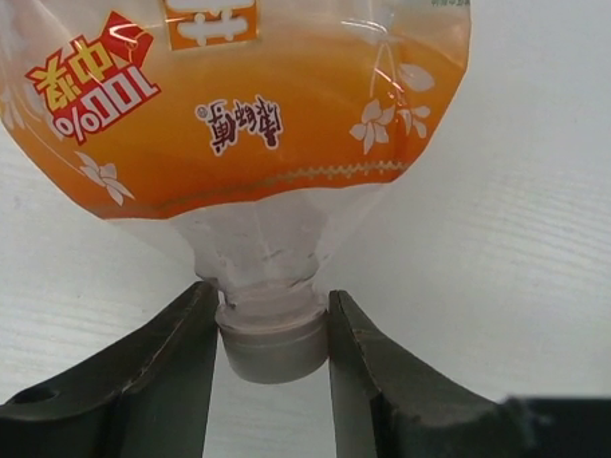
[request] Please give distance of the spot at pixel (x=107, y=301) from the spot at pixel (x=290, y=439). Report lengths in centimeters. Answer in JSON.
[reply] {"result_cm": 8.1}
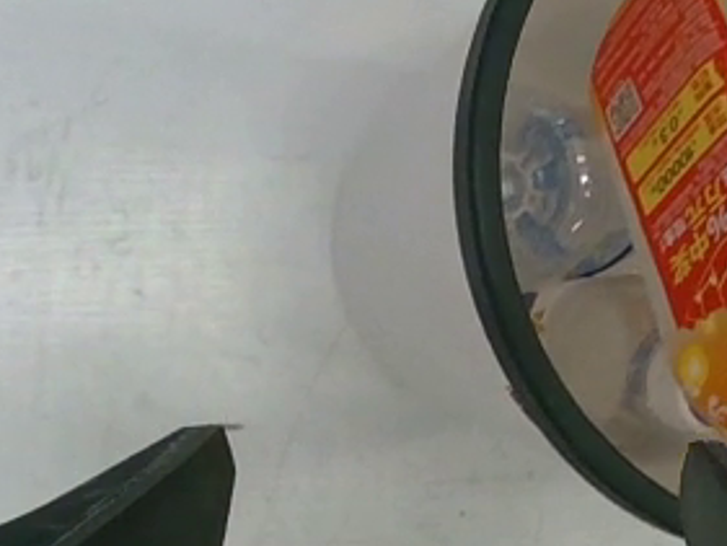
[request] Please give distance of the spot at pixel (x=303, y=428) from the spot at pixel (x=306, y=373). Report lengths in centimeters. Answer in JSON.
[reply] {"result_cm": 2.5}
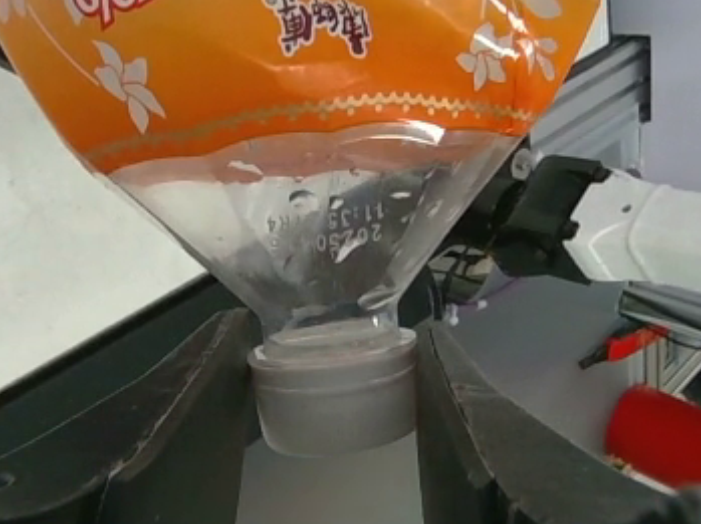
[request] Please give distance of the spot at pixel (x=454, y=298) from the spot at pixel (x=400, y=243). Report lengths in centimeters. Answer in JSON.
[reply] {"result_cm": 57.0}
